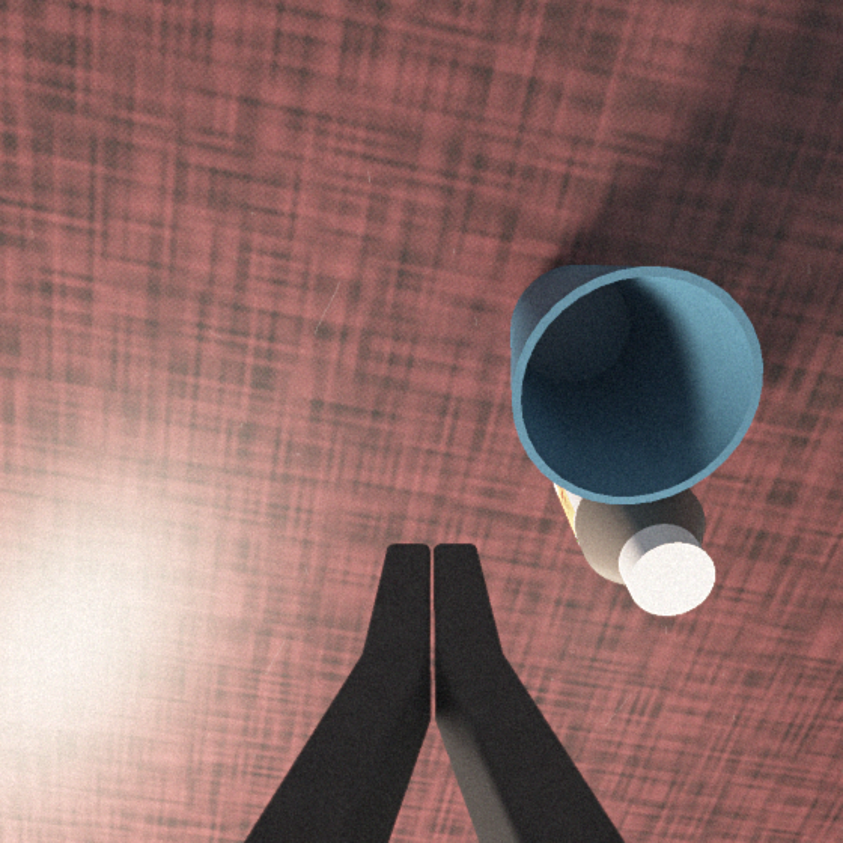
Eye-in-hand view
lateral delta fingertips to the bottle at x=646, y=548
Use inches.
3.0 right
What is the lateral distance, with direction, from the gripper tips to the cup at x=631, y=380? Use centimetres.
8.8 right
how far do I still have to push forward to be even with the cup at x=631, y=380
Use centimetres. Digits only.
17.4
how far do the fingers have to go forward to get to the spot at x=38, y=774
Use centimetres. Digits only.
19.3
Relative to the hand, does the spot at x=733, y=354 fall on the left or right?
right
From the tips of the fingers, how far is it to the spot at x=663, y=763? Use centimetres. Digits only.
36.3
